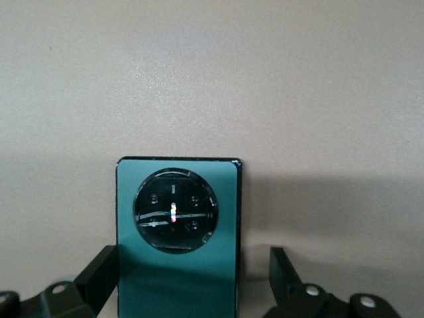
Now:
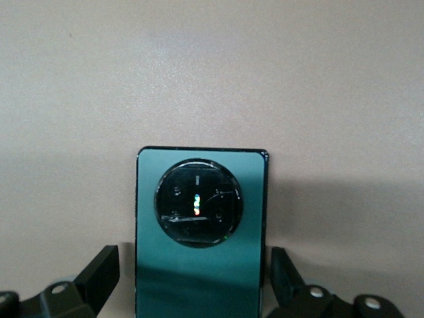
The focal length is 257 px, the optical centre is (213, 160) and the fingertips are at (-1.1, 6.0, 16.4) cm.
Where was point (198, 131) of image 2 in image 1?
[175, 141]
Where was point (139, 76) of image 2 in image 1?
[117, 88]
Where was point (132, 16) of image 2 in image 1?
[109, 30]
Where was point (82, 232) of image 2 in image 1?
[68, 237]
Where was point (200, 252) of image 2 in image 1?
[178, 258]
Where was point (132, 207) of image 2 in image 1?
[113, 214]
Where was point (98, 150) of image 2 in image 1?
[80, 160]
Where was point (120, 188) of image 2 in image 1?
[102, 196]
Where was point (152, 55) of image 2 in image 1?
[130, 67]
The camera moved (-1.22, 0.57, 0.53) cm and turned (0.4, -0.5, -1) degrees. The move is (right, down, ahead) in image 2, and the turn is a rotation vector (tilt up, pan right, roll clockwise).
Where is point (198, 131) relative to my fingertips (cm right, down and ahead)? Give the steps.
Match in image 1: (175, 141)
Lens distortion: small
With the camera's turn undone = (175, 141) rotated by (-0.4, 0.5, 1) degrees = (178, 142)
Disparity in x = 178 - 198 = -20 px
Pixels from centre = 178 - 213 = -35 px
Depth = (focal length × move right - pixels from centre × move ahead) / disparity = (257 × (-1.22) - (-35) × 0.53) / (-20) = (-313.54 - (-18.55)) / (-20) = -294.99 / (-20) = 14.7 cm
Right of the camera = (x - centre x) × depth / focal length = (198 - 213) × 14.7 / 257 = -0.9 cm
Down from the camera = (y - centre y) × depth / focal length = (131 - 160) × 14.7 / 257 = -1.7 cm
Offset = (right, down, depth) - fingertips = (-0.9, -1.7, 14.7) - (-1.1, 6.0, 16.4) = (0.2, -7.7, -1.7) cm
Between the fingers? no
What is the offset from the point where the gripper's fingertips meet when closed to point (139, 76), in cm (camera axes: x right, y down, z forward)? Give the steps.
Match in image 1: (117, 88)
Lens distortion: small
With the camera's turn undone = (117, 88) rotated by (-0.4, 0.5, 1) degrees = (121, 89)
Disparity in x = 121 - 139 = -18 px
Pixels from centre = 121 - 213 = -92 px
Depth = (focal length × move right - pixels from centre × move ahead) / disparity = (257 × (-1.22) - (-92) × 0.53) / (-18) = (-313.54 - (-48.76)) / (-18) = -264.78 / (-18) = 14.7 cm
Right of the camera = (x - centre x) × depth / focal length = (139 - 213) × 14.7 / 257 = -4.2 cm
Down from the camera = (y - centre y) × depth / focal length = (76 - 160) × 14.7 / 257 = -4.8 cm
Offset = (right, down, depth) - fingertips = (-4.2, -4.8, 14.7) - (-1.1, 6.0, 16.4) = (-3.1, -10.8, -1.7) cm
Between the fingers? no
